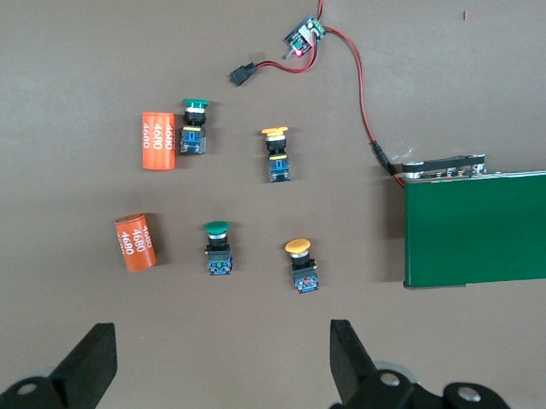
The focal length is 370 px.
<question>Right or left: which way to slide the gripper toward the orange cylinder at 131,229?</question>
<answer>Left</answer>
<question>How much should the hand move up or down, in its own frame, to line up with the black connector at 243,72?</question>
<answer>Up: 7.9 inches</answer>
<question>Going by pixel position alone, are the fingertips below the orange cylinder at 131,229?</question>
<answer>Yes</answer>
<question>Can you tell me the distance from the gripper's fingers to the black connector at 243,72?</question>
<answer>~16.8 inches</answer>
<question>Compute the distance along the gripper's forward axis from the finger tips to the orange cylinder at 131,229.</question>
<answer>~14.8 inches</answer>
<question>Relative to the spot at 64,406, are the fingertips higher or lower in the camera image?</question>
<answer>Higher</answer>
